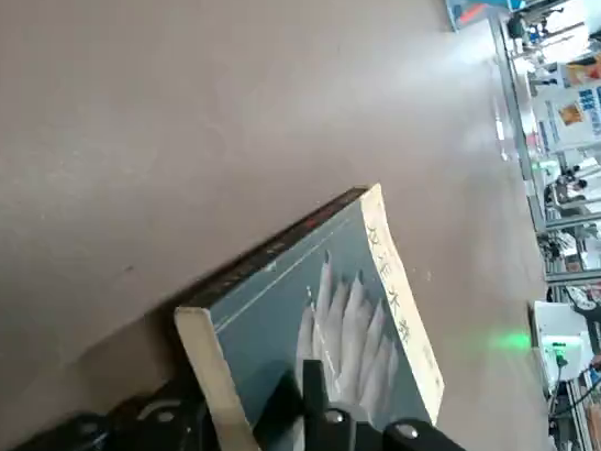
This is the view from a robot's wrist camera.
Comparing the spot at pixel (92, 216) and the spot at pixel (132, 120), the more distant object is the spot at pixel (132, 120).
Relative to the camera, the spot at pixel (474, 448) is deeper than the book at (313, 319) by 26.4 centimetres.
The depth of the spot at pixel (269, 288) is 14.9 centimetres.
